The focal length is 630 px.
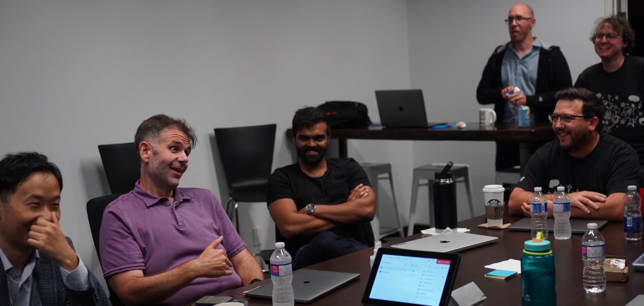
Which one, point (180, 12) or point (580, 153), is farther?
point (180, 12)

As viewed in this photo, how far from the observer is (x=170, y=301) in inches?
87.9

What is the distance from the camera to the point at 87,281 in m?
1.83

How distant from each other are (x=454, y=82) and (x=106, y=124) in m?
3.24

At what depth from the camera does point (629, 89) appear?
11.9 feet

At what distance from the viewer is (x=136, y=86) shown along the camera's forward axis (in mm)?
3979

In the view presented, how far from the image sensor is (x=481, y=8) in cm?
558

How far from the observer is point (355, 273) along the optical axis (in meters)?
2.02

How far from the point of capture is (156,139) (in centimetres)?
247

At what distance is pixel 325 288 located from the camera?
184 centimetres

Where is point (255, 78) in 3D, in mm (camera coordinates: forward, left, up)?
(4711, 492, 556)

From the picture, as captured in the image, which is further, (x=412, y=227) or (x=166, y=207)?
(x=412, y=227)

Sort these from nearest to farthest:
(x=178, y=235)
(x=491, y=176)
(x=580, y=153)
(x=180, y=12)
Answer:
(x=178, y=235) → (x=580, y=153) → (x=180, y=12) → (x=491, y=176)

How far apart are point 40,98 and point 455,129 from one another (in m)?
2.51

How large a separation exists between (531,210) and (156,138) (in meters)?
1.49

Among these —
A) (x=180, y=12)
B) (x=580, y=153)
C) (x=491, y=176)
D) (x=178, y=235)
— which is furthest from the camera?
(x=491, y=176)

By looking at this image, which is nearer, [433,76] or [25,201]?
[25,201]

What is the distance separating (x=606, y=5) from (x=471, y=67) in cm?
123

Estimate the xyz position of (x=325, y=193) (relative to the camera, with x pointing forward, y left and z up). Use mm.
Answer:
(3211, -19, -204)

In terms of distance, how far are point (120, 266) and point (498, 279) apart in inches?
49.6

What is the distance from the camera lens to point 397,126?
454cm

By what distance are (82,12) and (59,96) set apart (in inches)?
20.5

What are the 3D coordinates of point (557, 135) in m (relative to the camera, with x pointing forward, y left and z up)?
(2.86, -1.06, 0.08)
